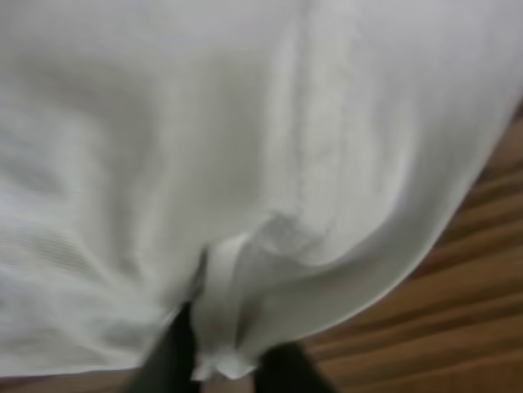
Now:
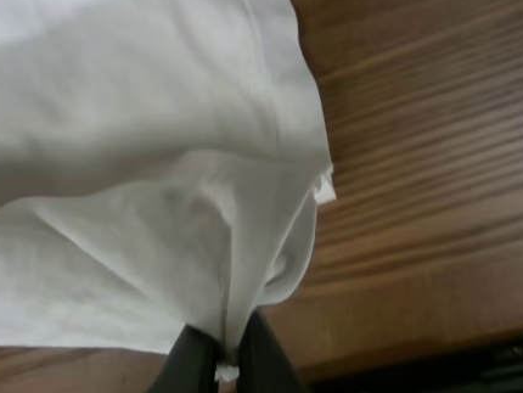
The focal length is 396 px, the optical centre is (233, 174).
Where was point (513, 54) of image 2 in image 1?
out of view
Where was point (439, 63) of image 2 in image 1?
out of view
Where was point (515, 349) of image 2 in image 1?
out of view
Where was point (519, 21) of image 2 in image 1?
out of view
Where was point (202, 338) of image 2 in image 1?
on the gripper
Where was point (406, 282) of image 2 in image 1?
out of view
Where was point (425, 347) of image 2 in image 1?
out of view
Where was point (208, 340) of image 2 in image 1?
on the gripper
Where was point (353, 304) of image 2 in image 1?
out of view
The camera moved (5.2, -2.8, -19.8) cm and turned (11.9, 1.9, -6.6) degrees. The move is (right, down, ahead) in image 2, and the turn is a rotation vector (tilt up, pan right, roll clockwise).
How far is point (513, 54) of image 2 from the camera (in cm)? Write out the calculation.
In image 1: out of view, so can't triangulate
Depth by eye ≈ 20.0 cm
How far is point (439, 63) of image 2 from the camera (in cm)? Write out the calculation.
In image 1: out of view, so can't triangulate
Depth by eye ≈ 20.5 cm
